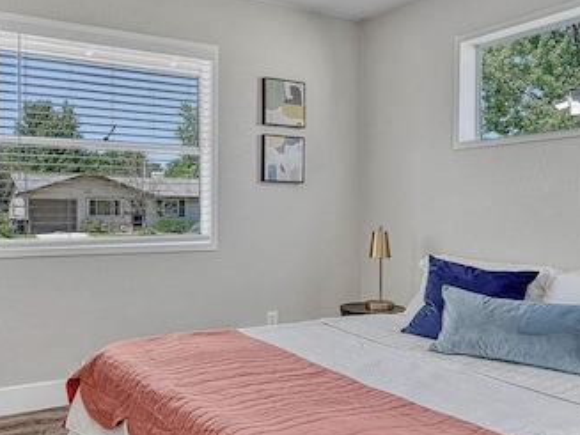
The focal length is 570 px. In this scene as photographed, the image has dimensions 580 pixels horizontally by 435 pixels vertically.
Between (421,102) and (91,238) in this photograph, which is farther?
(421,102)

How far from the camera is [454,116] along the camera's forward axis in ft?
12.6

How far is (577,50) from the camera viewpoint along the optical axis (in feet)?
11.0

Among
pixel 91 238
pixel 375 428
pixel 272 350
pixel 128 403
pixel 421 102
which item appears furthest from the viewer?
pixel 421 102

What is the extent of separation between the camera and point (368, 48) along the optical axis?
4507 mm

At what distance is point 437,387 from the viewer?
6.87 feet

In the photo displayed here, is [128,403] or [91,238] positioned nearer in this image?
[128,403]

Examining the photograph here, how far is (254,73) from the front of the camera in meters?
3.99

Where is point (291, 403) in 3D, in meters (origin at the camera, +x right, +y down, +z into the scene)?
(0.00, 0.60, 1.83)

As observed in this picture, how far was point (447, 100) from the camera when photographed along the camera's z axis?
3.88 meters

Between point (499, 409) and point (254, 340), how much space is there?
112 centimetres

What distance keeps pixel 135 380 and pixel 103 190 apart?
1721mm

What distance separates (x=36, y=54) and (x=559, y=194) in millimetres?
3059

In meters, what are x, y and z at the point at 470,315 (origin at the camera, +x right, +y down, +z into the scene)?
(0.79, 0.44, 2.65)

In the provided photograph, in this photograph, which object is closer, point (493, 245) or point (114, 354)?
point (114, 354)

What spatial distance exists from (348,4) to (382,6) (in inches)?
9.9

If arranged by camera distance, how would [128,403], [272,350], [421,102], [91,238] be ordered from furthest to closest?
[421,102] → [91,238] → [272,350] → [128,403]

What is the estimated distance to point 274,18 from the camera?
408cm

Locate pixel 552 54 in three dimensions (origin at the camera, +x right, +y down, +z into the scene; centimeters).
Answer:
(147, -93, 345)

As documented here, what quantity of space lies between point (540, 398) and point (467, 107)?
225 cm

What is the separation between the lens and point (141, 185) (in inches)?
142

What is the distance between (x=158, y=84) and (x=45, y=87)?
2.40 feet

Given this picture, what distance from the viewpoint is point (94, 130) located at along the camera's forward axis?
11.2ft
